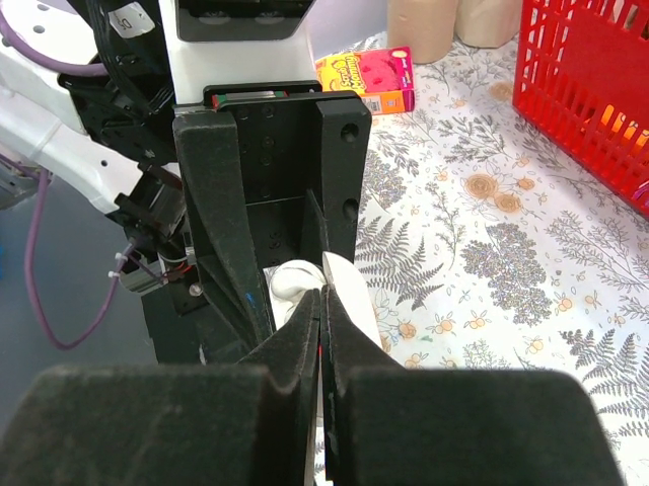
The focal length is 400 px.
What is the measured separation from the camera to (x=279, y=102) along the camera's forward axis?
15.5 centimetres

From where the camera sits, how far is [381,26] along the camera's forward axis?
759 mm

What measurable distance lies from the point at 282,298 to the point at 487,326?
344 mm

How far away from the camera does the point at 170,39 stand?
5.62 inches

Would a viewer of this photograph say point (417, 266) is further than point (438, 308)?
Yes

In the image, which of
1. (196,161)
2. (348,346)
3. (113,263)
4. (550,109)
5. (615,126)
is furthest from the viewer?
(113,263)

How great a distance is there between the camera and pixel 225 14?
12.8 cm

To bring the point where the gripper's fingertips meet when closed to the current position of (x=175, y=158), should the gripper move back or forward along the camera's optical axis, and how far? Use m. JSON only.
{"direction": "forward", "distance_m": 0.116}

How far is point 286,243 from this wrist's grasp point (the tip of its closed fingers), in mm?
65

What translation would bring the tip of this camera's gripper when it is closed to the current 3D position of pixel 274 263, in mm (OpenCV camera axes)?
(-26, -10, 64)

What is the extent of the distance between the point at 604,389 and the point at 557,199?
22.7 centimetres

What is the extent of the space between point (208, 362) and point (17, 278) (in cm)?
35.4

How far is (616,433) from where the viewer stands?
369mm

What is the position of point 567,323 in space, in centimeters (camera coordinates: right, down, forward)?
(26.0, 8.2, 42.4)

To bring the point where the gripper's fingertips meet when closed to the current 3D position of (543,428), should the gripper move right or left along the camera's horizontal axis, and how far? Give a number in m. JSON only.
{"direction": "right", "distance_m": 0.019}

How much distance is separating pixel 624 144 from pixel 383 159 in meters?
0.282

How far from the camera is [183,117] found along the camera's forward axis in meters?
0.143

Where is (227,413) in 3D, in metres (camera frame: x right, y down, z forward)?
(-0.008, 0.014, 0.032)

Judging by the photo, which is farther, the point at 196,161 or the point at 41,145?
the point at 41,145

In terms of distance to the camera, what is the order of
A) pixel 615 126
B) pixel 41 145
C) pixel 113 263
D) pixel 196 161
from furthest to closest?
pixel 113 263, pixel 615 126, pixel 41 145, pixel 196 161

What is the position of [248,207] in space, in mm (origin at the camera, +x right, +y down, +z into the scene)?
(-35, -19, 186)

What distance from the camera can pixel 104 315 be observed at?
0.534 m

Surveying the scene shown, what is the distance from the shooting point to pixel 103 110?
0.823 feet

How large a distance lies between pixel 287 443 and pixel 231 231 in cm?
11.2

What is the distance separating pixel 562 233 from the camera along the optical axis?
473 millimetres

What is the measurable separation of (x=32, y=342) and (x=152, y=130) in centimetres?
45.4

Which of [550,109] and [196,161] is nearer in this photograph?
[196,161]
